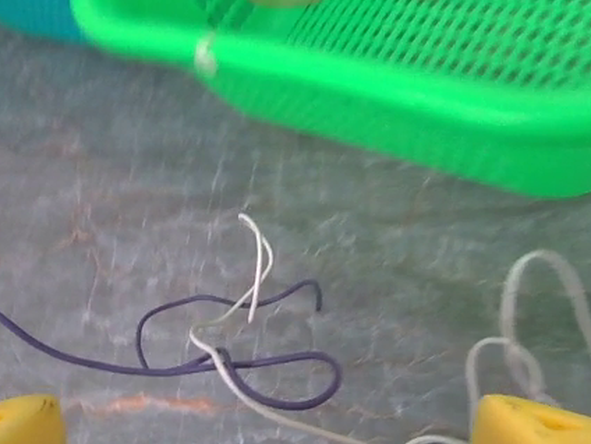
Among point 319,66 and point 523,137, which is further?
point 319,66

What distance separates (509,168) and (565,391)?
75mm

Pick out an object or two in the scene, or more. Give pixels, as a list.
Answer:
- entangled white cable (264, 252)

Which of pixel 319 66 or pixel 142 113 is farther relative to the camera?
pixel 142 113

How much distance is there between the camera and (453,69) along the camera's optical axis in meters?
0.25

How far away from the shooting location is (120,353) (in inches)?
9.80

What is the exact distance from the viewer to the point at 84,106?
34.9 cm

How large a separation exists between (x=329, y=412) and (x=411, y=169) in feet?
0.35

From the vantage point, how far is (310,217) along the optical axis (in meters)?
0.25

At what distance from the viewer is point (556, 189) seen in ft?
0.64

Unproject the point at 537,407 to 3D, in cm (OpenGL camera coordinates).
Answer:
(3.8, -2.9, -8.7)

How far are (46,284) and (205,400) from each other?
4.82 inches

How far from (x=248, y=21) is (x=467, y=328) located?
0.662 ft

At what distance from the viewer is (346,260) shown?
0.758 feet

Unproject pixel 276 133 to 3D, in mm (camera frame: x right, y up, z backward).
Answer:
(-10, 45, -279)

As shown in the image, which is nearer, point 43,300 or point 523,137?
point 523,137

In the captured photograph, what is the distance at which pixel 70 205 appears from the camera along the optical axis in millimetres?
309

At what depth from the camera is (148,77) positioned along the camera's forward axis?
33.9 centimetres
